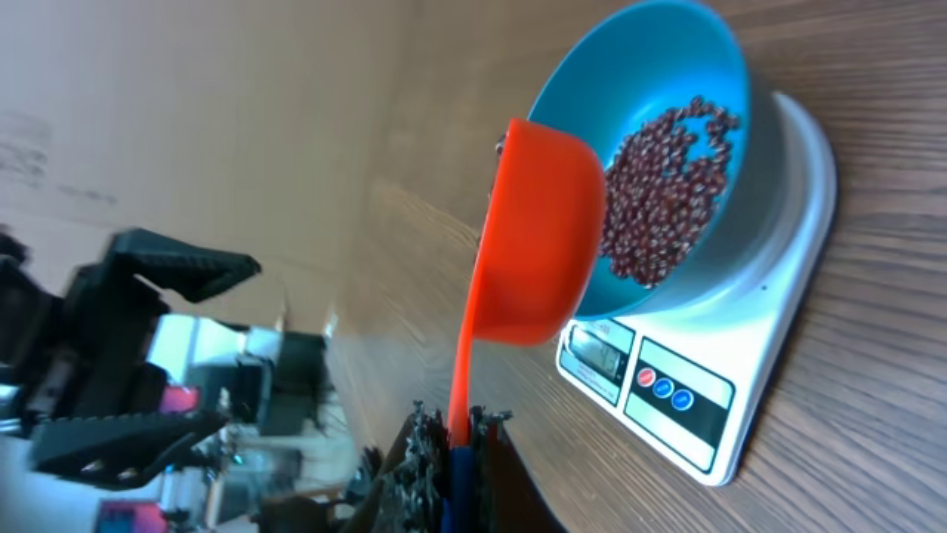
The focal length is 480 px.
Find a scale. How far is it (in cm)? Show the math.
Pixel: (672, 367)
Edges: (628, 427), (835, 170)
Apparent span = sqrt((835 - 628)^2 + (427 - 170)^2) = 330 px
Real span: about 18.6 cm
Distance = focal length * real span / apparent span = 480 * 18.6 / 330 = 27.1 cm
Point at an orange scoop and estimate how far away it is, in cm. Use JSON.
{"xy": [537, 253], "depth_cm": 11.1}
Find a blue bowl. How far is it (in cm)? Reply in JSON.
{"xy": [659, 57], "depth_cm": 27.3}
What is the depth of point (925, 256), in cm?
20.9
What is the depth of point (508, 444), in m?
0.078
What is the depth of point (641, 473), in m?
0.313
